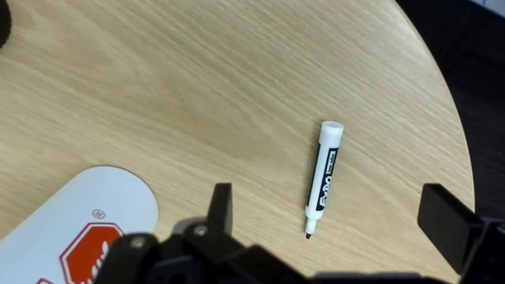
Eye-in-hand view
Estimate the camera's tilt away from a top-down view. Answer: 21°
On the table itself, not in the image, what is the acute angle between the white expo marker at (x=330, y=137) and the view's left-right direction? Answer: 83°
